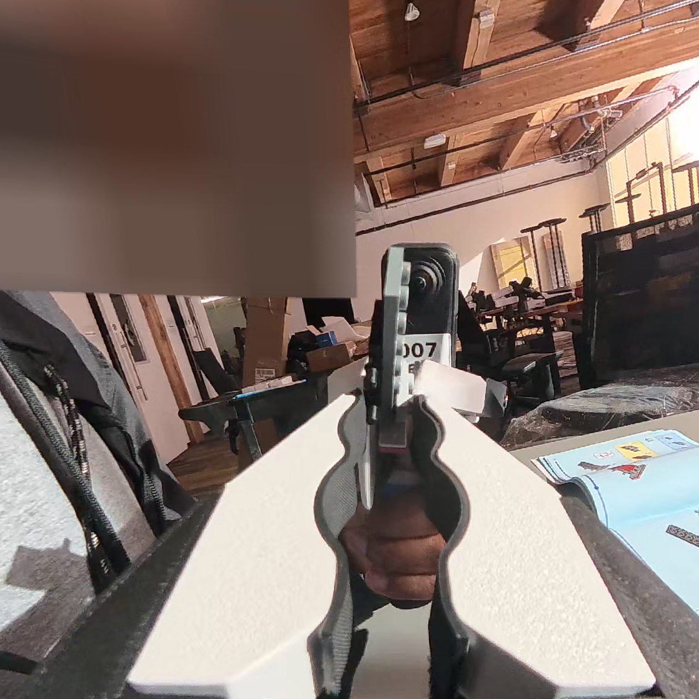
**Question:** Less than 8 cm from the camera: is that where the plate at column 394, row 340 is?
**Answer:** no

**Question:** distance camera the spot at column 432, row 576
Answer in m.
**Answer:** 0.233 m

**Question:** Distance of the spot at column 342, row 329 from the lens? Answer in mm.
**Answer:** 2738 mm

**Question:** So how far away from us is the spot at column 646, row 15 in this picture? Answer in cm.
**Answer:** 475.2 cm

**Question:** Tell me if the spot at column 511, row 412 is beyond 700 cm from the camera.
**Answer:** no

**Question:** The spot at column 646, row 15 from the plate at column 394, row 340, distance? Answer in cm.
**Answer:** 597.7 cm

